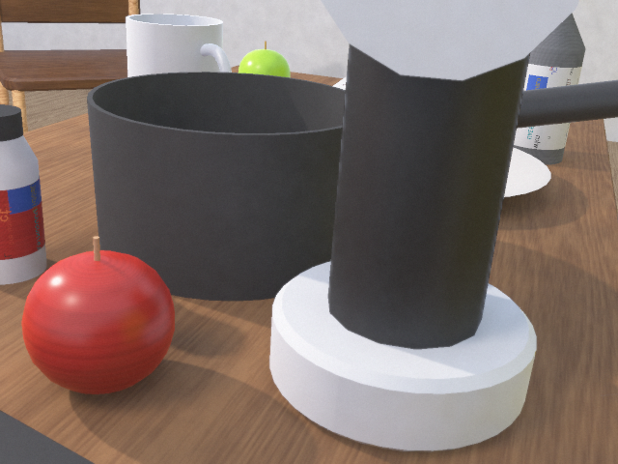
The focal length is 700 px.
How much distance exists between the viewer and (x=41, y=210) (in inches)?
15.55

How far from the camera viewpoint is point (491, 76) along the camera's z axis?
9.76 inches

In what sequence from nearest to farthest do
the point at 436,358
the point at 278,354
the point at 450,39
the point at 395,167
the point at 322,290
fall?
the point at 450,39 < the point at 395,167 < the point at 436,358 < the point at 278,354 < the point at 322,290

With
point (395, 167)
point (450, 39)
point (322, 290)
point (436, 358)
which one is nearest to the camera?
point (450, 39)

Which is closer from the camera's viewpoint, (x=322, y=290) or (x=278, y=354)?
(x=278, y=354)

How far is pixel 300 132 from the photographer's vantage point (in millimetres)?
360

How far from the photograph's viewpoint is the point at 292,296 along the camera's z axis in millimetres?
323

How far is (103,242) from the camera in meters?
0.416

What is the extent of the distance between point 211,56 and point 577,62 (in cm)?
33.6

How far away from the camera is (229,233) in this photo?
37.0 cm

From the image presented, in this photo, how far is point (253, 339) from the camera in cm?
35.2

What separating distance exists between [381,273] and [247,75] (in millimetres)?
267

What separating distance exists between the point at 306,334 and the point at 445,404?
0.206 feet

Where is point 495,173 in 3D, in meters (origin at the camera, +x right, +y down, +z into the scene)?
(0.072, -0.022, 0.269)

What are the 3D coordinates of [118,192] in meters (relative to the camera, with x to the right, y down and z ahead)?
(-0.104, -0.021, 0.383)

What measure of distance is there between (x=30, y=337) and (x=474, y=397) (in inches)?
6.98

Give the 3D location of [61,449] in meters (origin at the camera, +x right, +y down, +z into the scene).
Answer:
(-0.089, 0.078, 0.252)

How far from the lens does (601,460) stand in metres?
0.284

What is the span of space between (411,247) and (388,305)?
0.089 ft

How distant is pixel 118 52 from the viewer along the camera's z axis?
6.750 feet

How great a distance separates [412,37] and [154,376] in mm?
188

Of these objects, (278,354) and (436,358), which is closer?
(436,358)

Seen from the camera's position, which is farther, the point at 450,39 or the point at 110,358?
the point at 110,358
